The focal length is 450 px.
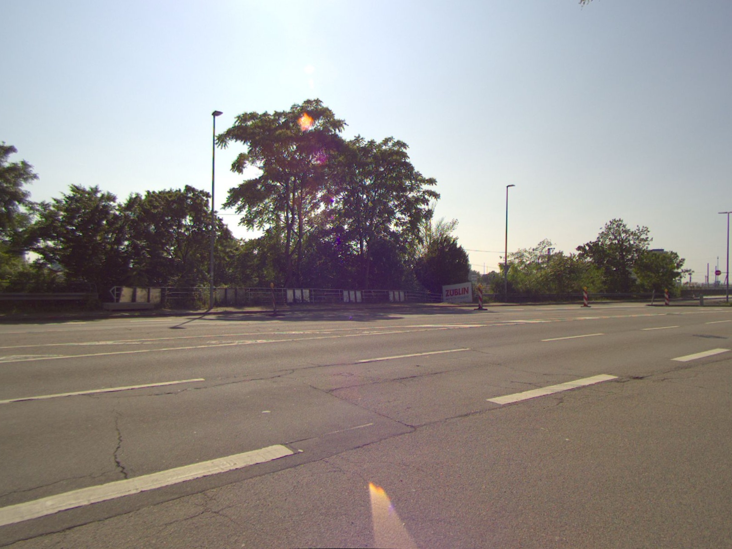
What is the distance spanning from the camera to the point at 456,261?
42734mm

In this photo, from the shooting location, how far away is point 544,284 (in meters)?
45.7

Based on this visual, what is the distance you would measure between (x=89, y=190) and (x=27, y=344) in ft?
52.2

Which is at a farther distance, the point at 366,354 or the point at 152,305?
the point at 152,305

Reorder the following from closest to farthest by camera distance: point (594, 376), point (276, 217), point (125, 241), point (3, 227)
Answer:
point (594, 376), point (3, 227), point (125, 241), point (276, 217)

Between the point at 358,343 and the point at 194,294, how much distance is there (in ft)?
56.7

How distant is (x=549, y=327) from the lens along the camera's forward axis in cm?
1422

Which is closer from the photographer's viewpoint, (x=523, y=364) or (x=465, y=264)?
(x=523, y=364)

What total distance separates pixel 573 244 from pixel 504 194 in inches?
950

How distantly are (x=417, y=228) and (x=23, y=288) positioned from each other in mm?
25554

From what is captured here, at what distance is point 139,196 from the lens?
24409 mm

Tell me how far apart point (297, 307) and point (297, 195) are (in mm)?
14399

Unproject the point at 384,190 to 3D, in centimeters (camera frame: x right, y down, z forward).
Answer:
(152, -705, 3946)

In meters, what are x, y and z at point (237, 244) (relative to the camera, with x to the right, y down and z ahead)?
(-10.57, -2.32, 36.60)

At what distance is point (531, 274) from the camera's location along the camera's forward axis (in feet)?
146

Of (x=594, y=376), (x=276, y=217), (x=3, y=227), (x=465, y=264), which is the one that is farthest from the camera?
(x=465, y=264)

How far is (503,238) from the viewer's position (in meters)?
41.4

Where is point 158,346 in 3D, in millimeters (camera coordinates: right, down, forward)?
(-4080, 1354, 8675)

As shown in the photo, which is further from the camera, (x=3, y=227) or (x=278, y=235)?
(x=278, y=235)

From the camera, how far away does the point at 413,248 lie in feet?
124

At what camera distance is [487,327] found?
45.2ft

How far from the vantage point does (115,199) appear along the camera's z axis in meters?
21.9

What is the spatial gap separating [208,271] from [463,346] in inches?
904
